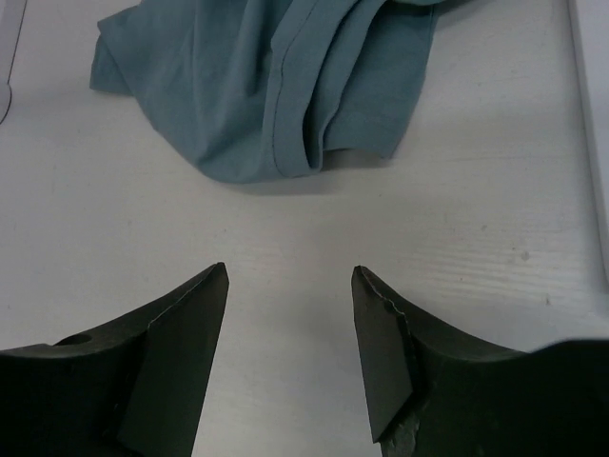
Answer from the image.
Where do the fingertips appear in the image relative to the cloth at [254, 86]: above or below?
In the image, the fingertips are below the cloth at [254, 86].

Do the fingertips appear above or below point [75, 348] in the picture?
In the picture, the fingertips are above point [75, 348].

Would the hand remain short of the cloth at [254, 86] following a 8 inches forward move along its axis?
No

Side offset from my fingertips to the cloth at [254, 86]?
Approximately 24 millimetres to the left.

